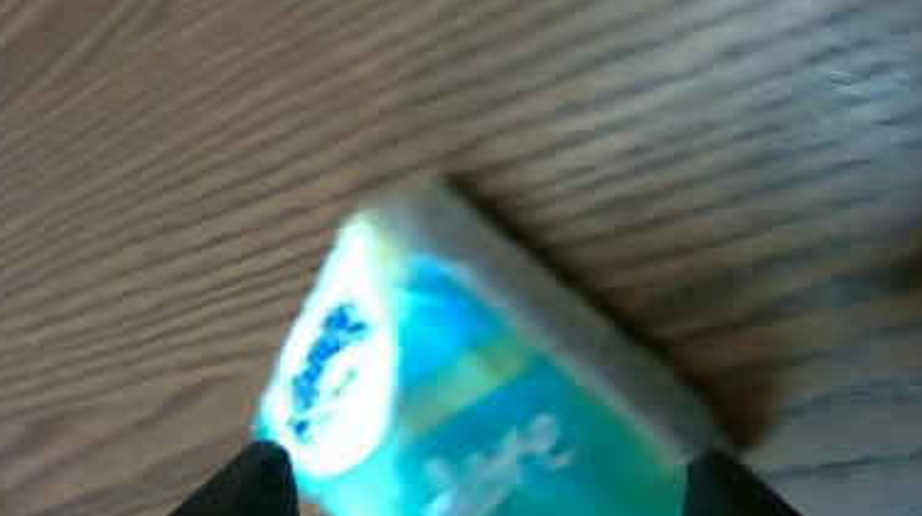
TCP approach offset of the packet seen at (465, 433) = 0.6in
